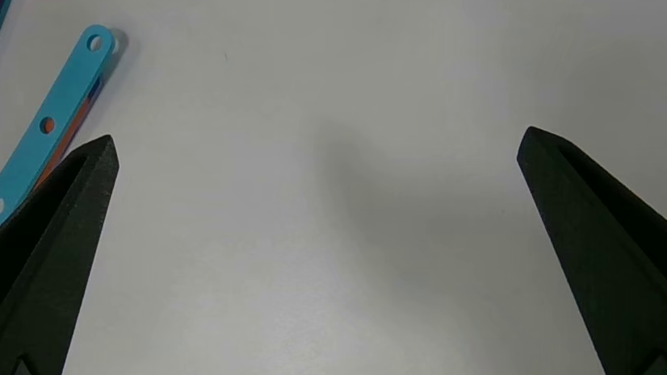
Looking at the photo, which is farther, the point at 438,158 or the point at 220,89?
the point at 220,89

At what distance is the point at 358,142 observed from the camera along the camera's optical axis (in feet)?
0.79

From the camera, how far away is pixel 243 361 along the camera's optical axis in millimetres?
237

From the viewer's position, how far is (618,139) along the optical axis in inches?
8.90

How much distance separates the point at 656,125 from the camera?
0.23 m

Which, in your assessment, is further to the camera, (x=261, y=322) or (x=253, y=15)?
(x=253, y=15)

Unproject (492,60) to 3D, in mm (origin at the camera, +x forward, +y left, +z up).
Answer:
(238, -69, 56)

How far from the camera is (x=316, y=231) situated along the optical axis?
23.9 centimetres

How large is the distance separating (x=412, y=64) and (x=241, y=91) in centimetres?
8.2

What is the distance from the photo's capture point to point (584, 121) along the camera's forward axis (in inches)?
9.01

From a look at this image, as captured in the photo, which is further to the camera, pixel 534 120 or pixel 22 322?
pixel 534 120

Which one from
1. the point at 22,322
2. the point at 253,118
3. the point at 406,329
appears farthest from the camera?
the point at 253,118

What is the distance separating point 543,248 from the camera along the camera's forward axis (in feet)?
0.74

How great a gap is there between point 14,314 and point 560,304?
203 mm

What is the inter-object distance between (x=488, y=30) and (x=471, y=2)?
0.60 inches

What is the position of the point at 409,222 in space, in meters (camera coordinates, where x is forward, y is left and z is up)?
(0.234, -0.032, -0.015)

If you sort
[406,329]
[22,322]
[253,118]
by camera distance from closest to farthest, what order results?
[22,322]
[406,329]
[253,118]

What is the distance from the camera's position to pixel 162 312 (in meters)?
0.25

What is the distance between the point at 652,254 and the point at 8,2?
332 mm

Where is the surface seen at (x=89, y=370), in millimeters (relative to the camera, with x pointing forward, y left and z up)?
(248, 120, -90)

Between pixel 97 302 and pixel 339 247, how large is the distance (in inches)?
4.90

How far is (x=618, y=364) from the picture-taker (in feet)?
0.31
